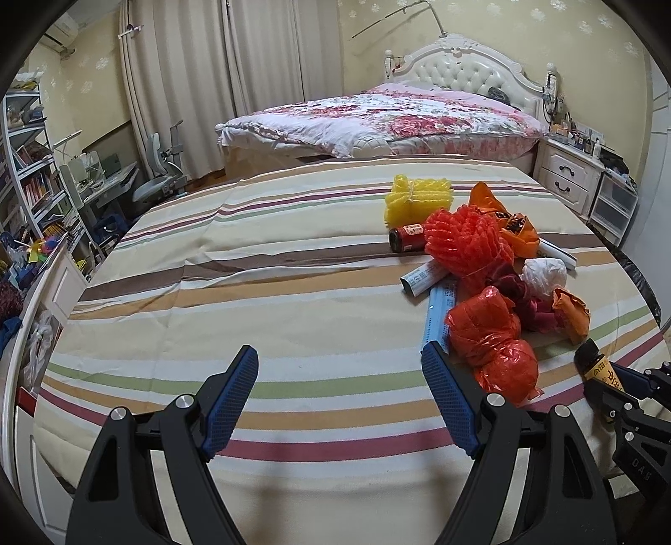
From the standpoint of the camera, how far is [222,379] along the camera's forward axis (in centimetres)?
8.5

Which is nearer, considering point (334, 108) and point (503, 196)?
point (503, 196)

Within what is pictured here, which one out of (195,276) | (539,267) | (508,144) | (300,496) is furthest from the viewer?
(508,144)

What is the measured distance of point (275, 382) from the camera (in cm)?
15.6

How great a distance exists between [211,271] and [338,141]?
0.510 meters

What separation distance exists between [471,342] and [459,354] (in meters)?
0.015

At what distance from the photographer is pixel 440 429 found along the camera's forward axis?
12.4cm

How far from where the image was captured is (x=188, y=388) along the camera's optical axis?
0.499 feet

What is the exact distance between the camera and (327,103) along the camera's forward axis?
1.272m

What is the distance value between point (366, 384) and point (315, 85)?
10.830 feet

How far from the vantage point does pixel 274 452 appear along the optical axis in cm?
12.2

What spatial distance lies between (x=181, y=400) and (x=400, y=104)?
166.4cm

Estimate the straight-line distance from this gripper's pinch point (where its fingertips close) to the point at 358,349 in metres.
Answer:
0.043

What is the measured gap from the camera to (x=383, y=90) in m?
1.955

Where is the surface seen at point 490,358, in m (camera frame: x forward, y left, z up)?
(0.129, -0.089, -0.045)

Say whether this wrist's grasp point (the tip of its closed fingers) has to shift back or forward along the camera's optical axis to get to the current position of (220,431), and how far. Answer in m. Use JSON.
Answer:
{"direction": "back", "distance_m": 0.063}

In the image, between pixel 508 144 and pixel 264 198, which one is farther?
pixel 508 144

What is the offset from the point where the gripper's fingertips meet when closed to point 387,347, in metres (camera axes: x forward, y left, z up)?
(0.037, -0.033, -0.010)

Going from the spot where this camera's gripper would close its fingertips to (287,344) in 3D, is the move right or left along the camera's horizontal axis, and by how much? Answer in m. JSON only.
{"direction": "left", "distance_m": 0.036}

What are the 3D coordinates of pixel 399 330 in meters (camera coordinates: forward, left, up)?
(0.176, -0.042, -0.035)

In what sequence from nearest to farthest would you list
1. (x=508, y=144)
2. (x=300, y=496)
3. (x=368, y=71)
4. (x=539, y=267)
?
(x=300, y=496) → (x=539, y=267) → (x=508, y=144) → (x=368, y=71)

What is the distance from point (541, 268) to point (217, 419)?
0.738ft

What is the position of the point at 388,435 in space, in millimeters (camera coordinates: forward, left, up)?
(126, -28, -88)

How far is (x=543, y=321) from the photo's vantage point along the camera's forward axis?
5.34 inches

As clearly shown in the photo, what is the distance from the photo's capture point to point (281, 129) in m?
0.819

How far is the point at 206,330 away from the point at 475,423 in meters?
0.197

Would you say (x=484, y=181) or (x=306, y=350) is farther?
(x=484, y=181)
